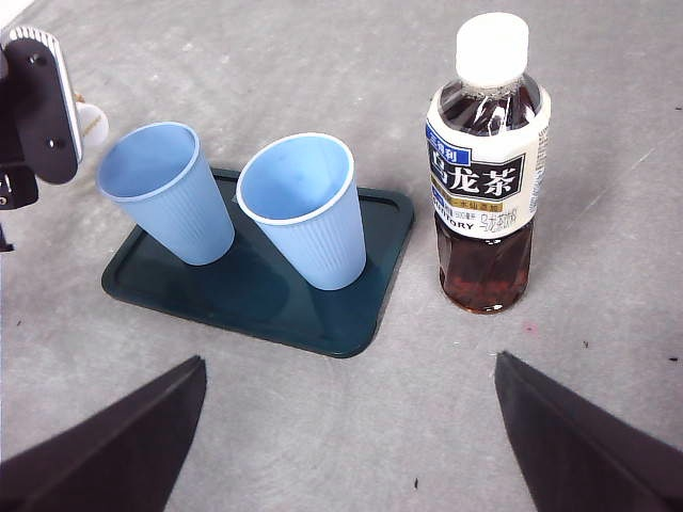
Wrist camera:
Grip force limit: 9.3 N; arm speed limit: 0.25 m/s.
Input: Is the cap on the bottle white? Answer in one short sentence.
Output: Yes, the bottle's cap is white.
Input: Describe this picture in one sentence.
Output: Two light blue cups stand on a dark tray beside a bottle of dark tea with a white cap on a grey surface, with dark gripper fingers at the bottom and part of a black device at the left edge.
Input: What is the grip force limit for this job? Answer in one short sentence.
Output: The grip force limit is 9.3 N.
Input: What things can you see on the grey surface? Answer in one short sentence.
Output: There are two light blue cups, a dark tray and a bottle of dark tea.
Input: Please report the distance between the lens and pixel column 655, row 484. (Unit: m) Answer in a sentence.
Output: From where the picture was taken, pixel column 655, row 484 is about 0.068 m away.
